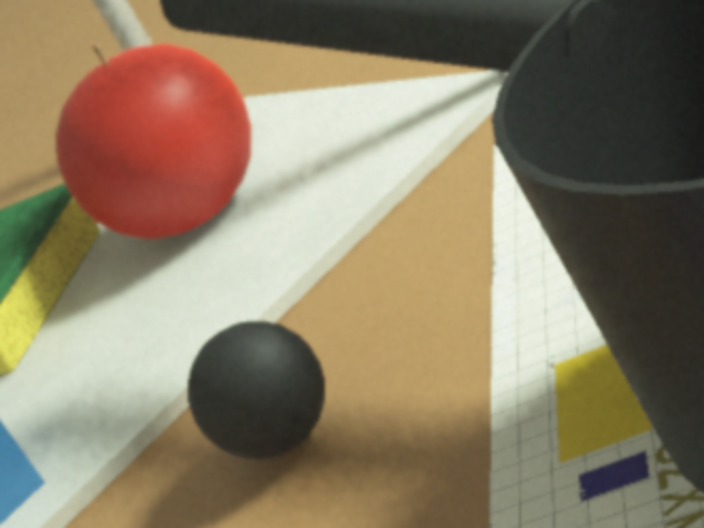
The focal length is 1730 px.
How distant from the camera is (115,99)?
67.9 centimetres

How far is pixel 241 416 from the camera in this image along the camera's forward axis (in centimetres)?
51.1

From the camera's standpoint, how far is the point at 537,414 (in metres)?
0.483

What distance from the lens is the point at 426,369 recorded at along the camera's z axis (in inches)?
21.13

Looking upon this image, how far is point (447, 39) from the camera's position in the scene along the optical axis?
48.3 cm

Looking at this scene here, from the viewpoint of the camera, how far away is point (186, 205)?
2.260ft

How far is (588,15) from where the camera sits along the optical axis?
45.6 centimetres
